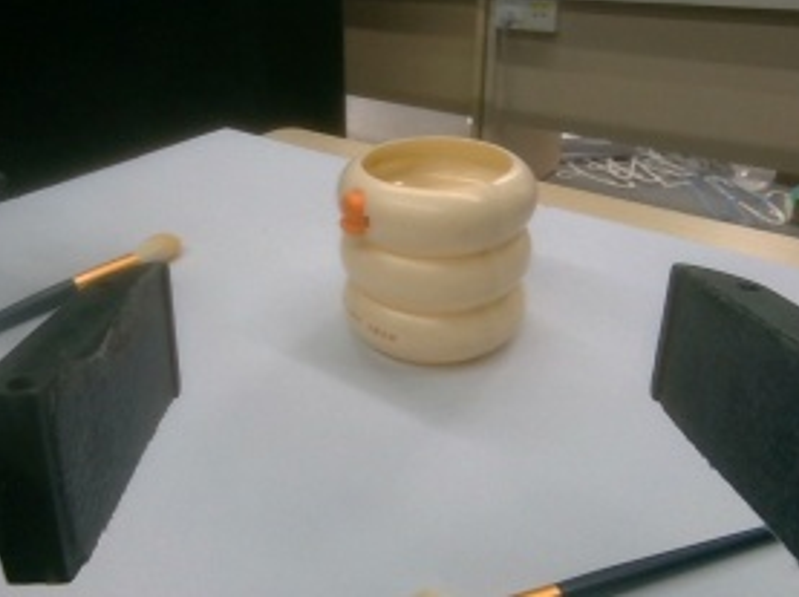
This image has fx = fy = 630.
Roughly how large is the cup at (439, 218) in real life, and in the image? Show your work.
Actual span ≈ 12.9 cm
Endpoints: (439, 136), (439, 361)
Span in pixels = 361 - 136 = 225 px
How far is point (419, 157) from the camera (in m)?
0.365
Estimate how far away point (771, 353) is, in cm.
7.7
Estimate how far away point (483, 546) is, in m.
0.241
